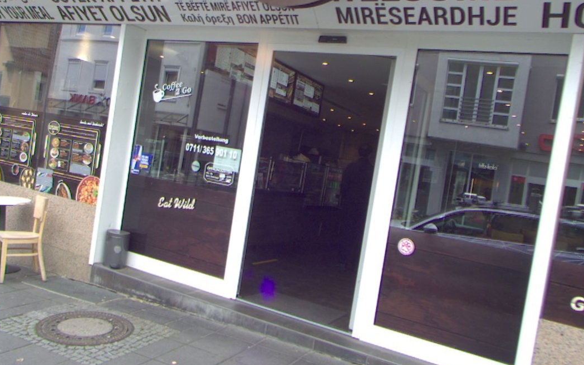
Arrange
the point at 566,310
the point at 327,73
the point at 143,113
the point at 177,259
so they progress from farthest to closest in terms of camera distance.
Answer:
the point at 327,73 > the point at 143,113 > the point at 177,259 > the point at 566,310

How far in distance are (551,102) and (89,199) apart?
565 centimetres

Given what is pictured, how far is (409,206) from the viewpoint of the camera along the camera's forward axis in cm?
572

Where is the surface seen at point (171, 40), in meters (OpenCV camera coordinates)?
(-1.26, -1.42, 5.66)

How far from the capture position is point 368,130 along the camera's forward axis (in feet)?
45.6

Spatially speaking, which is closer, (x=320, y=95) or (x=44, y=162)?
(x=44, y=162)

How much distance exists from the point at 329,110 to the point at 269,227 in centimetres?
354

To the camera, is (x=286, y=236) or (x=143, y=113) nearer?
(x=143, y=113)

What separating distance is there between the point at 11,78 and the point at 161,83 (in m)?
2.17

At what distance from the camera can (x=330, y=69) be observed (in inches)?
282

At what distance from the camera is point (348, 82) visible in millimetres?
7902

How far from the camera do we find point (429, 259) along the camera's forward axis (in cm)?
444

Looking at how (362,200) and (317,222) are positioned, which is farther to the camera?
(317,222)

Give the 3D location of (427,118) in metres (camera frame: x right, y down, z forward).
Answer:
(1.35, -0.61, 5.67)

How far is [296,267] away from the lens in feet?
24.2

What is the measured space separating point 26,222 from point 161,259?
179 cm

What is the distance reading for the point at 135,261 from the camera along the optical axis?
5705 millimetres

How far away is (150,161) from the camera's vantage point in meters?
5.71

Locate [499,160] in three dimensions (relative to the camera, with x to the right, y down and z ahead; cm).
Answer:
(491, -51, 1363)

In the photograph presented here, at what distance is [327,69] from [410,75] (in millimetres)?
2681

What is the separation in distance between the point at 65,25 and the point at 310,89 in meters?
3.48

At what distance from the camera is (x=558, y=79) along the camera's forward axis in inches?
231

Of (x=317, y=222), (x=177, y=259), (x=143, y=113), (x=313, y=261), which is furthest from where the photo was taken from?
(x=317, y=222)
